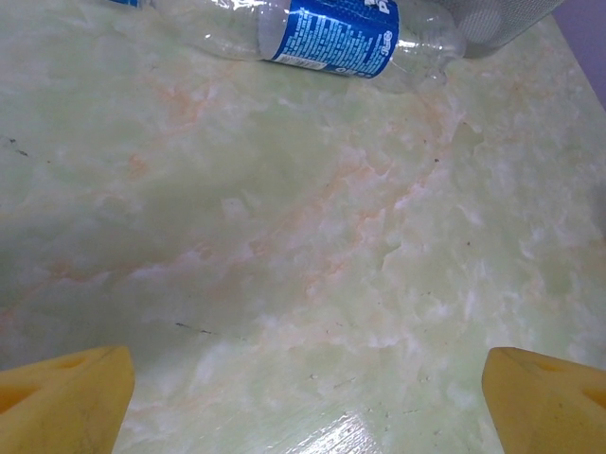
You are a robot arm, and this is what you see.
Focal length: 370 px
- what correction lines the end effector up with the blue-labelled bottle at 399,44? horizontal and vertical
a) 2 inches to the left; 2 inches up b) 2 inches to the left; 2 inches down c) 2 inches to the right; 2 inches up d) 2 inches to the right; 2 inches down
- c) 2 inches to the right; 2 inches up
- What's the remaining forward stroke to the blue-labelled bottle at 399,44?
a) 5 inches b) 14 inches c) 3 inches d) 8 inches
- d) 8 inches
